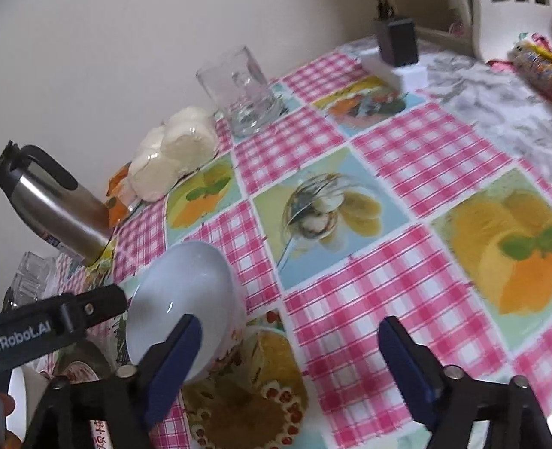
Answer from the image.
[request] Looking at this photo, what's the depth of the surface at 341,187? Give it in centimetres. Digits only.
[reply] 23.5
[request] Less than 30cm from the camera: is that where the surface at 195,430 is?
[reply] yes
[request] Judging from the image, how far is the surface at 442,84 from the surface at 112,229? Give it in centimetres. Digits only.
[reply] 57.5
